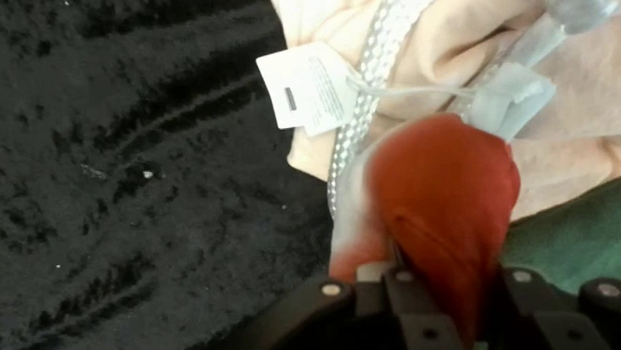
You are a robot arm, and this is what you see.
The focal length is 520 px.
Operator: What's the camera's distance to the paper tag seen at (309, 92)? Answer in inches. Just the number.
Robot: 8.6
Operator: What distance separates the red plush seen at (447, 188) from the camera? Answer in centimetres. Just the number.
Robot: 13.4
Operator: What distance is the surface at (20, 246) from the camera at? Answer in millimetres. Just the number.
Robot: 304
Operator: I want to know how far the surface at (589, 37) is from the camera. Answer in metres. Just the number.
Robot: 0.187
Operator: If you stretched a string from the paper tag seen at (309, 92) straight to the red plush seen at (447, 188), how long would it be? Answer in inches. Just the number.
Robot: 3.9
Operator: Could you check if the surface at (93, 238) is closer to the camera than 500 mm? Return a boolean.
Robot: True
